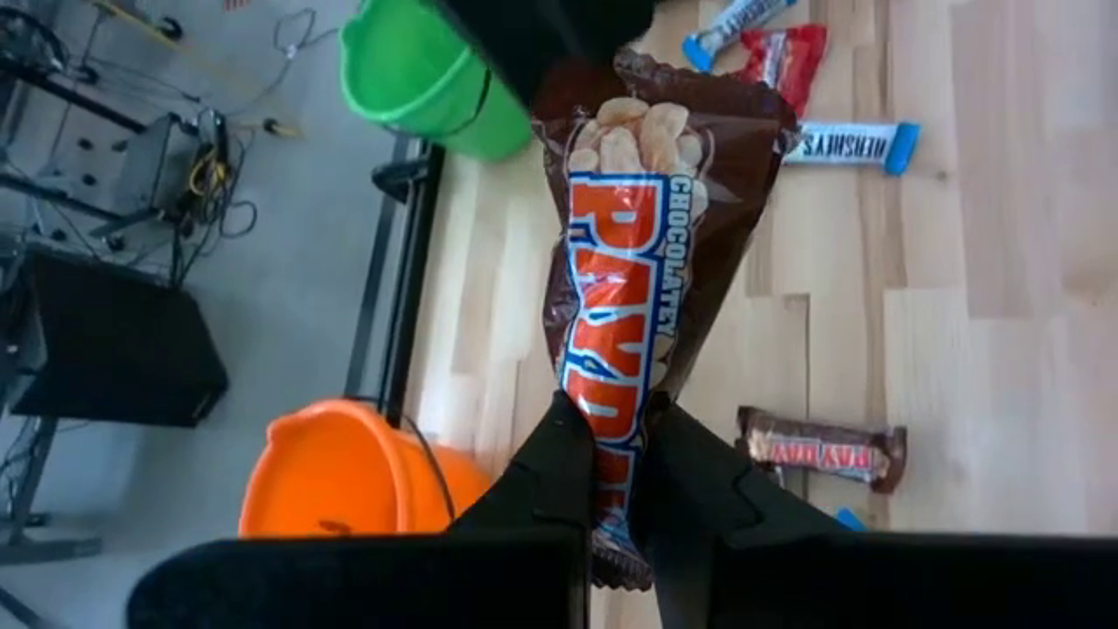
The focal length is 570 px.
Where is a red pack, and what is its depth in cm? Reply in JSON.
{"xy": [786, 51], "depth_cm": 41.4}
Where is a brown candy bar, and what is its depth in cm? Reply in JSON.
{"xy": [860, 455], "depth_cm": 32.6}
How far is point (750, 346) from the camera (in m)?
0.391
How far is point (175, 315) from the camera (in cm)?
229.3
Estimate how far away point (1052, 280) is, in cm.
31.4
